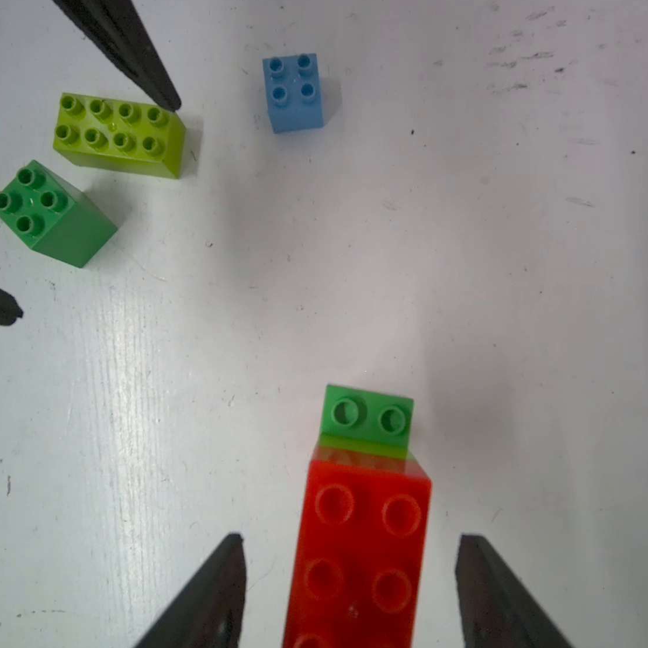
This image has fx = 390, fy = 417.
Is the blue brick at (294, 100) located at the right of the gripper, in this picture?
no
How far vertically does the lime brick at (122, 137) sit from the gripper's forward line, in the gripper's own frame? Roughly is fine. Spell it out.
up eight centimetres
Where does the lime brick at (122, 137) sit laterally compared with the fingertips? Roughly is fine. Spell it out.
left thirteen centimetres
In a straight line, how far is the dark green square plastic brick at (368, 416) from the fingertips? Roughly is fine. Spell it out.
five centimetres
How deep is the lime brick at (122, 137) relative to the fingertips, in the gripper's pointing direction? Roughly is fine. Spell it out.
eighteen centimetres
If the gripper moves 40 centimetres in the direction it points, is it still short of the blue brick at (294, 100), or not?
no
